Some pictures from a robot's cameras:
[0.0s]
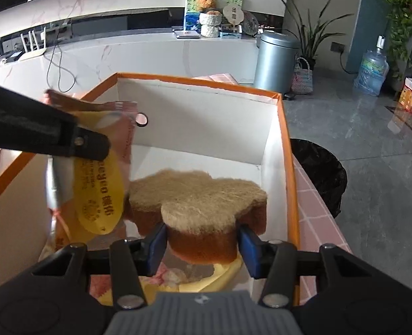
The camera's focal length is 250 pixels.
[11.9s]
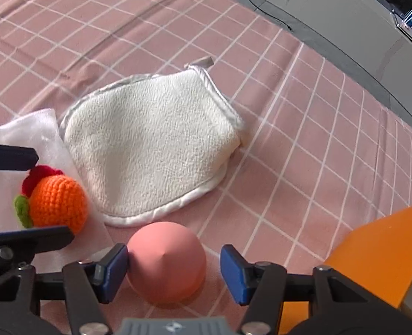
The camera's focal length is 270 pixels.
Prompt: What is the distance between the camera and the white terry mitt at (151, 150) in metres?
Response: 0.2

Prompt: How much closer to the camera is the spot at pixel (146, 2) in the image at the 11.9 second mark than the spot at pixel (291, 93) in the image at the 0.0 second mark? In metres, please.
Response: 1.2

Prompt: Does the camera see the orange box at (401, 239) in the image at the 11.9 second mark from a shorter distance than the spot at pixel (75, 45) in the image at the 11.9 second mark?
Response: yes

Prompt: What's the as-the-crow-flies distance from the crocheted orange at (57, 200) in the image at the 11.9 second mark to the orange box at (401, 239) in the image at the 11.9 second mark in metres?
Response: 0.2

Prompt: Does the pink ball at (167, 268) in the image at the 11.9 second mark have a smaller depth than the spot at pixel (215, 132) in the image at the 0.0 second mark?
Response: yes

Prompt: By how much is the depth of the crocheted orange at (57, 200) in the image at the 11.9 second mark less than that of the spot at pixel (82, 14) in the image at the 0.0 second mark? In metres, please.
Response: 1.1

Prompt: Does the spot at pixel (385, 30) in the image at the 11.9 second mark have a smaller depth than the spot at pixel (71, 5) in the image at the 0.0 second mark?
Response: yes

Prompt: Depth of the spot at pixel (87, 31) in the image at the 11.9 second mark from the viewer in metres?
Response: 0.3

